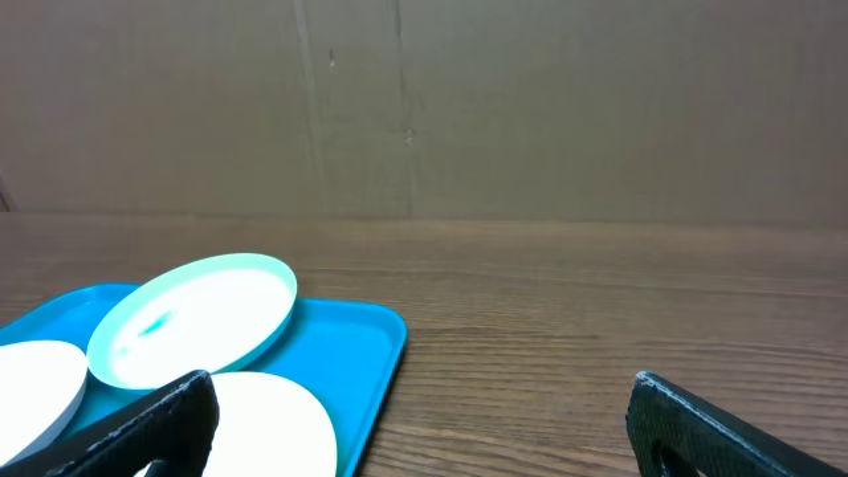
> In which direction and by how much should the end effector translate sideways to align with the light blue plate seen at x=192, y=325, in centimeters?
Left by 23.0 centimeters.
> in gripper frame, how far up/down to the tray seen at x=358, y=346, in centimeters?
Down by 18.1 centimeters.
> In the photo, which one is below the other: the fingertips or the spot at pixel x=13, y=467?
The spot at pixel x=13, y=467.
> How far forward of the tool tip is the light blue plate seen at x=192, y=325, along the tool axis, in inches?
About 11.0 inches.
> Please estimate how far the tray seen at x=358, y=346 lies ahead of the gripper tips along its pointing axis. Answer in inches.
About 9.5 inches.
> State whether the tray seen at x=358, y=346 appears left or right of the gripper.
Left.
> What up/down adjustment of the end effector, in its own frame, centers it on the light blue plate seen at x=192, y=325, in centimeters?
Down by 18.8 centimeters.
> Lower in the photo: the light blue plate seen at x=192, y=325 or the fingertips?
The fingertips.
